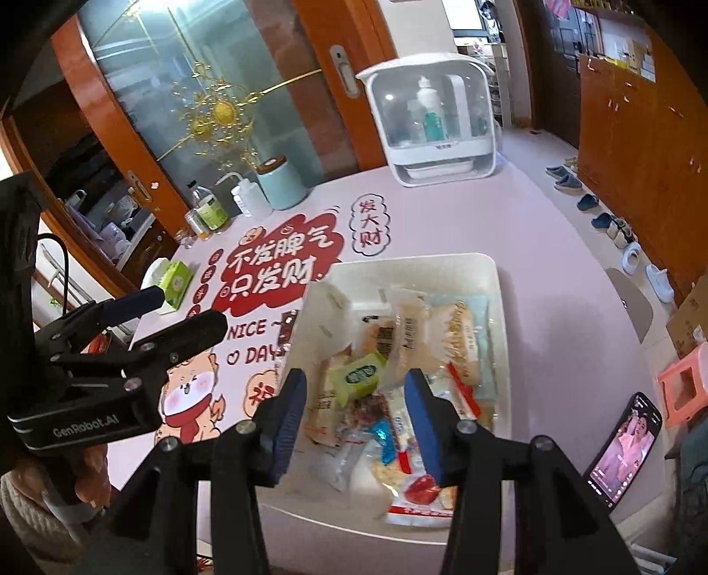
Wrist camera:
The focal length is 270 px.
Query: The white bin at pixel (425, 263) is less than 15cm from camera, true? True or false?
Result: false
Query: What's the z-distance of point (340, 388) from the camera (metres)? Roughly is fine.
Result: Point (340, 388) has a depth from the camera of 0.28m.
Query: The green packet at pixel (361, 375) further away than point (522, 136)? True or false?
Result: false
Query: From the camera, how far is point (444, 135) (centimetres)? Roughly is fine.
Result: The z-distance from the camera to point (444, 135) is 47cm.
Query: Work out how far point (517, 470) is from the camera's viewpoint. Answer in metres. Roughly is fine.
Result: Looking through the camera, point (517, 470) is about 0.06m away.
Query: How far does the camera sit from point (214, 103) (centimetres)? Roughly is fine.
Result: Relative to the camera, point (214, 103) sits at a depth of 53cm.
